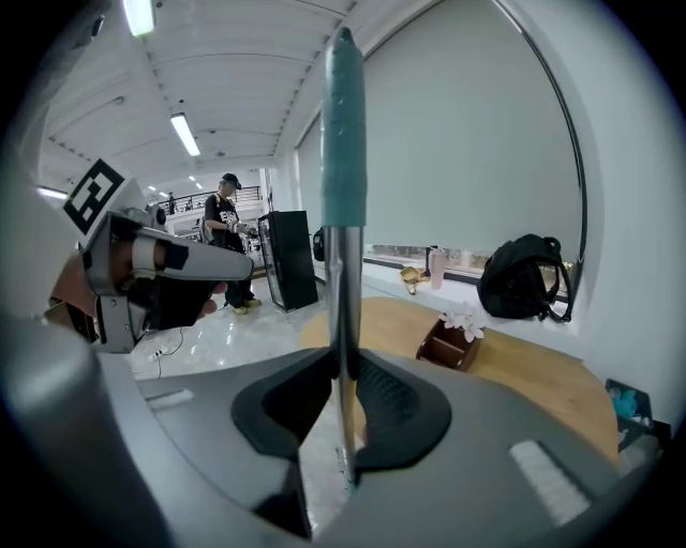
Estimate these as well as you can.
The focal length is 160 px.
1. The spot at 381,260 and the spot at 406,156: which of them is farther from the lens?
The spot at 381,260
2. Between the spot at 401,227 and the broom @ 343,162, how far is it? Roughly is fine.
130 cm
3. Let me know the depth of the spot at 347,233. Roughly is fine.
8 cm
